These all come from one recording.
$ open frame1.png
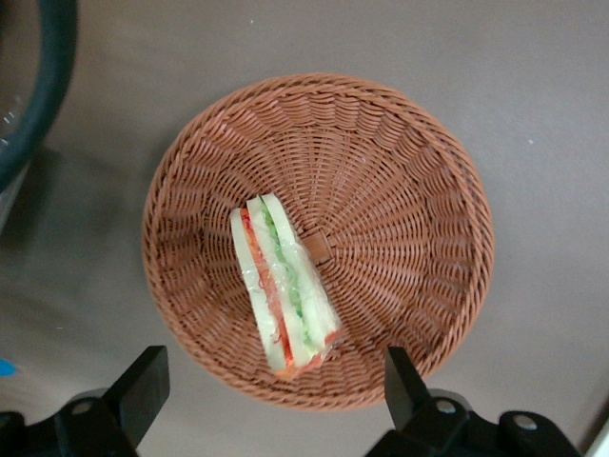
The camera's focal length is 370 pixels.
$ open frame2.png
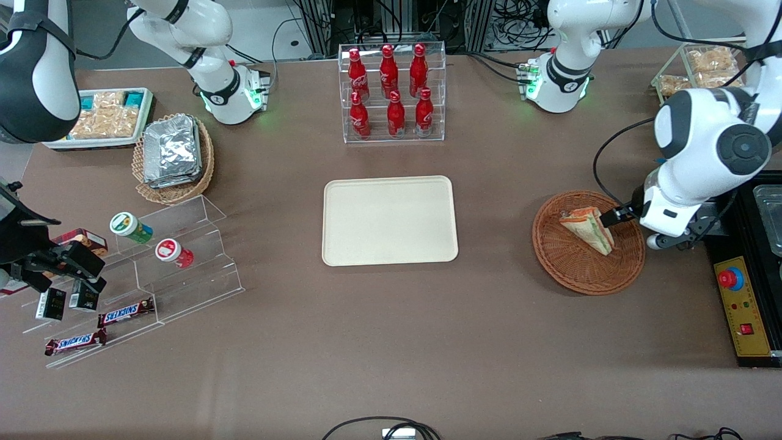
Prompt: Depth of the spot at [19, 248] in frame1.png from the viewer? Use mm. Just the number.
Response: 390

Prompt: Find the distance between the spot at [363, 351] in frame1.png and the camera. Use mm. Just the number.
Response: 363

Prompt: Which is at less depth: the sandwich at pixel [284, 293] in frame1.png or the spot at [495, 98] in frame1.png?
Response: sandwich at pixel [284, 293] in frame1.png

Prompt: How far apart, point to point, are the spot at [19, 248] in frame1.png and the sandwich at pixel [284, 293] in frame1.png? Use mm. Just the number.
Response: 314

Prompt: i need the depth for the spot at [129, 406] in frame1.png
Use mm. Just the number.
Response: 115

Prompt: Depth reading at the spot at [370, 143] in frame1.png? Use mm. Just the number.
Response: 326

